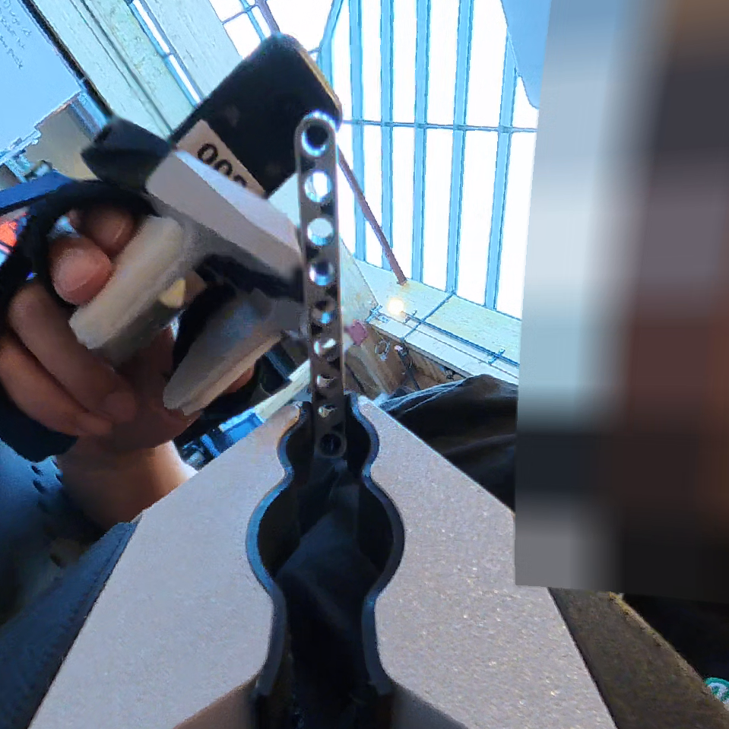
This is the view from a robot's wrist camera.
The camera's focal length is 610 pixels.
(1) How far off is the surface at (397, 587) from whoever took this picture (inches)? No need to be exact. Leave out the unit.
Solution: 3
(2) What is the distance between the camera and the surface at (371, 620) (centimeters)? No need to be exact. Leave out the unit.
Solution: 7
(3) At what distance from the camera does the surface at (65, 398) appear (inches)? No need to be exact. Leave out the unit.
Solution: 9
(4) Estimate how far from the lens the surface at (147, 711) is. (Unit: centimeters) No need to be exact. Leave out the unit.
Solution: 6
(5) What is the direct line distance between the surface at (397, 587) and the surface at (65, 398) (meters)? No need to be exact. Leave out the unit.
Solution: 0.20
